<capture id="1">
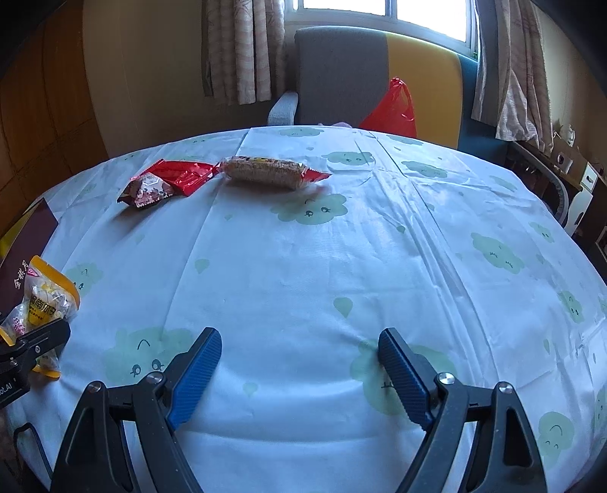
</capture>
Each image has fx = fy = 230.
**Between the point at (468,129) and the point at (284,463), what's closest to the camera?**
point at (284,463)

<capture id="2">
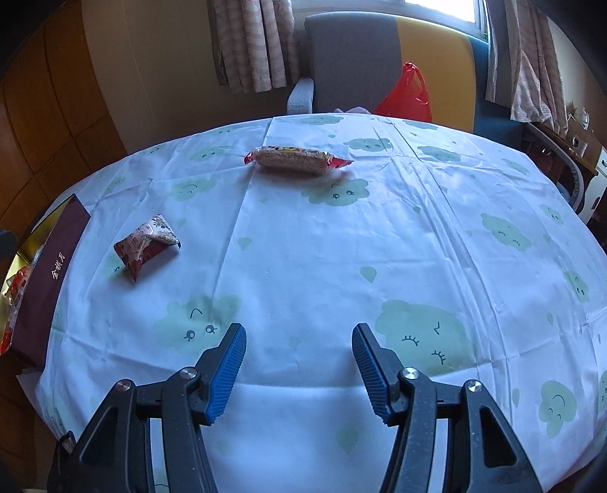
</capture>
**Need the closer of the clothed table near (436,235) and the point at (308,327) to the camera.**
point at (308,327)

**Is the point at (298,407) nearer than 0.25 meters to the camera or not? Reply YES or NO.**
YES

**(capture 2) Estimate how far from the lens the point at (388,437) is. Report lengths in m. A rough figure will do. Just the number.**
0.09

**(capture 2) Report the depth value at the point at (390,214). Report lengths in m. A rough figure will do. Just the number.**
0.19

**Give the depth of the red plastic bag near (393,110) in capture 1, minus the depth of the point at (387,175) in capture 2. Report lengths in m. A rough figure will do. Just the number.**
0.25

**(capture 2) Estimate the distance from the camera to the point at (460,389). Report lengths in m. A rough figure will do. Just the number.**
0.06

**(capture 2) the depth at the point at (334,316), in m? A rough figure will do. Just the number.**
0.14

